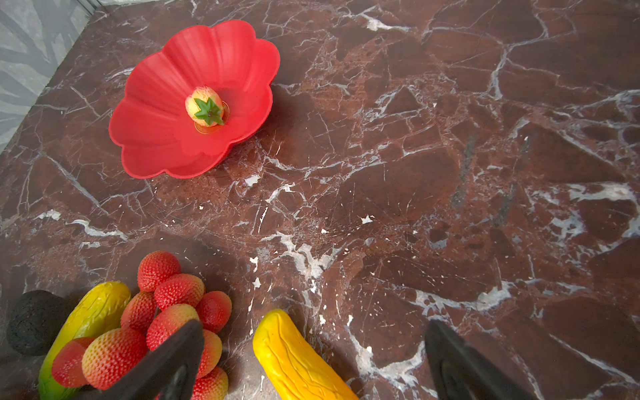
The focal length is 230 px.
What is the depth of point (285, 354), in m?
0.196
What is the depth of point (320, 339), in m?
0.229
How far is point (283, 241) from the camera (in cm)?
26.9
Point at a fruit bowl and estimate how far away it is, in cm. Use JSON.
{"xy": [218, 57], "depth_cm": 35.8}
